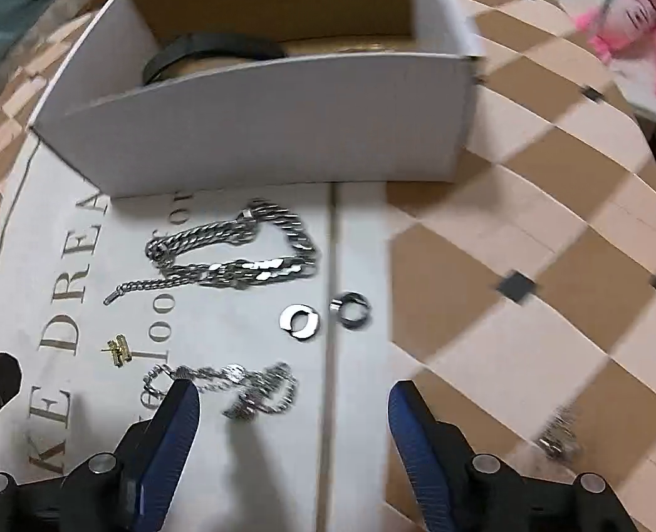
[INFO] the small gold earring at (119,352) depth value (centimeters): 15.3
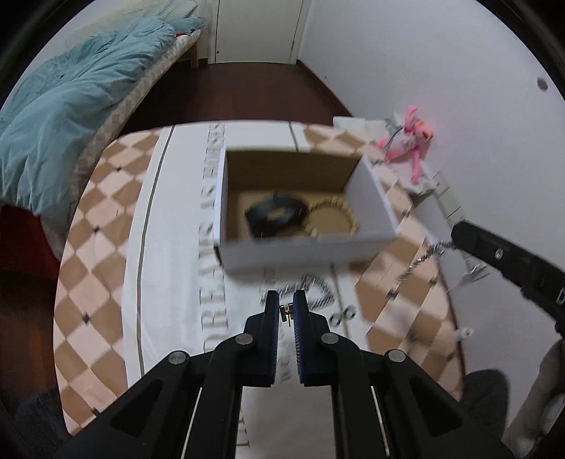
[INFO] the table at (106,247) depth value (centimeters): 21.0
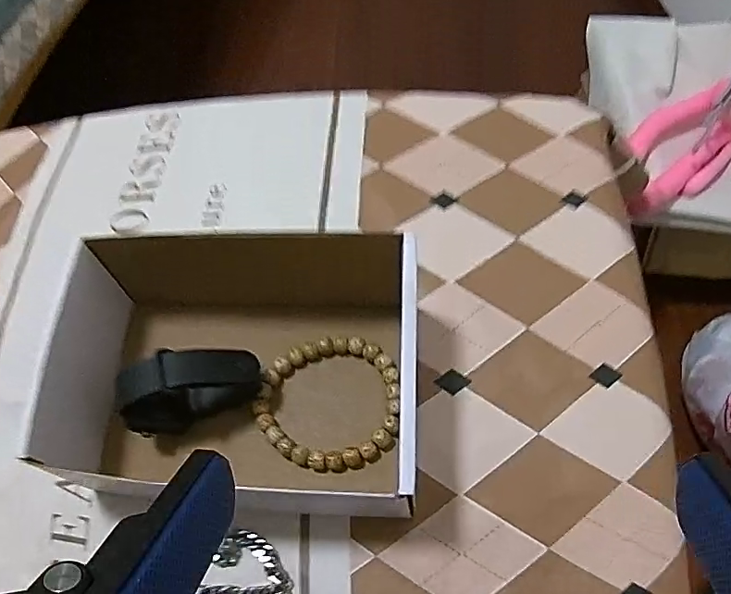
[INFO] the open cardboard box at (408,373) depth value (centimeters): 22.4
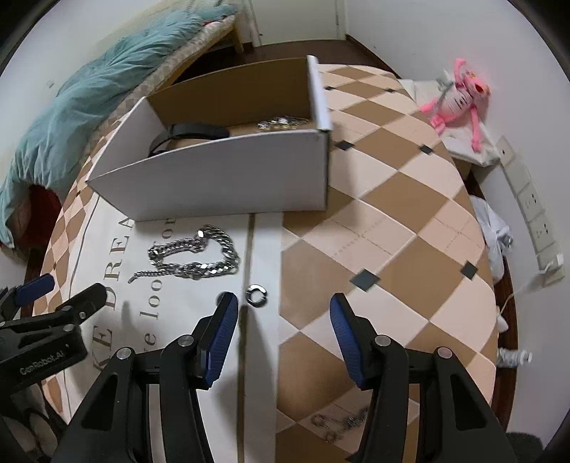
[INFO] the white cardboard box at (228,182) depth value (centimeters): 12.8
